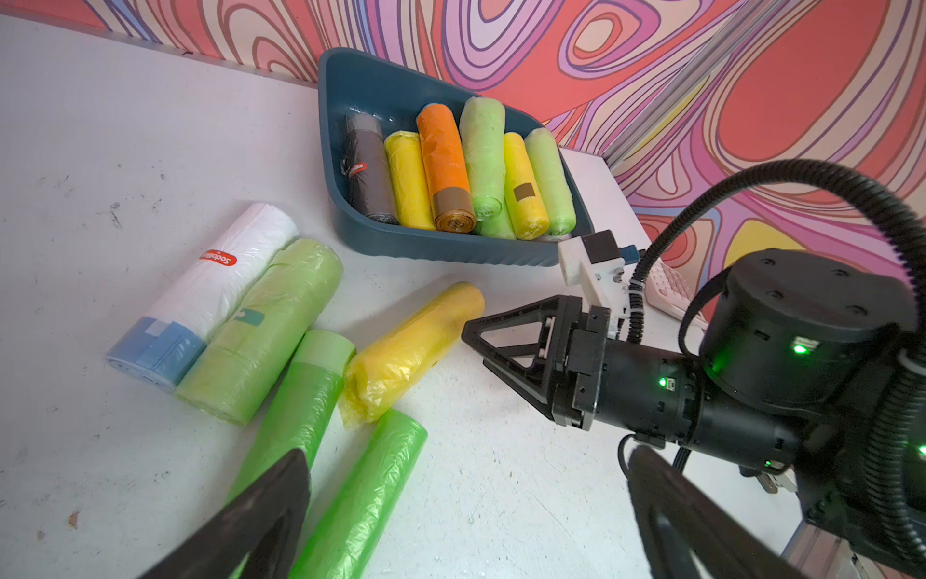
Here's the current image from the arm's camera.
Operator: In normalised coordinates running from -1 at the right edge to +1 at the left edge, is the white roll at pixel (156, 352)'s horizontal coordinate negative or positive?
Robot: Positive
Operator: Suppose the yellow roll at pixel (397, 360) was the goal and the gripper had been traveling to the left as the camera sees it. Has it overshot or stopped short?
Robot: Stopped short
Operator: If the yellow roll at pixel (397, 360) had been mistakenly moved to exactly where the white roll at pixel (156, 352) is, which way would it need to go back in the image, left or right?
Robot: Right
